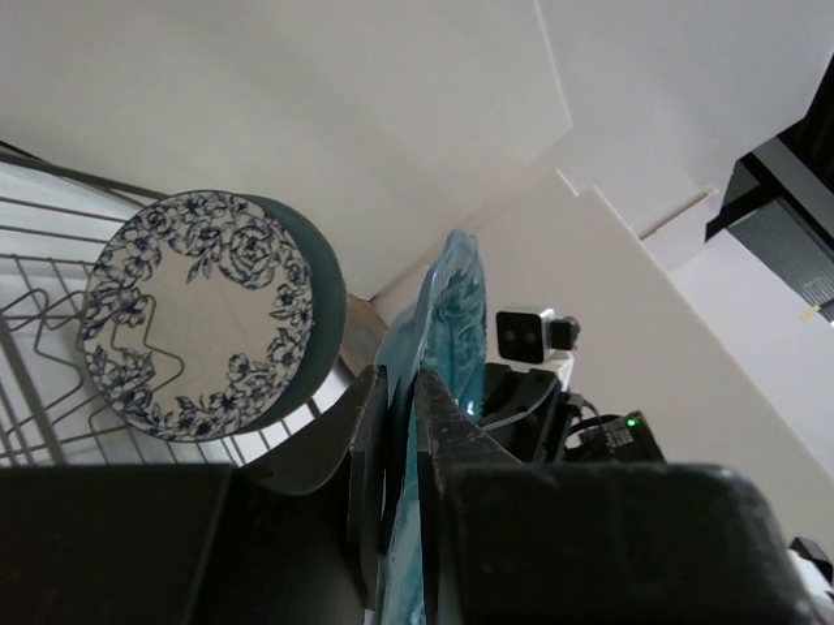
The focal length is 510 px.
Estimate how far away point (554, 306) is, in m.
0.97
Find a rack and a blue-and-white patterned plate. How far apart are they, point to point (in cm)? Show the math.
Rack: pixel (56, 422), depth ≈ 39.6 cm
Blue-and-white patterned plate: pixel (198, 322), depth ≈ 43.7 cm
Offset in the image plane ≈ 12.3 cm
Depth offset = 43.7 - 39.6 = 4.1 cm
Distance = √(offset in the image plane² + depth offset²) = √(12.3² + 4.1²) = 13.0 cm
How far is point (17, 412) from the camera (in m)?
0.38
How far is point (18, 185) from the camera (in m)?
0.50
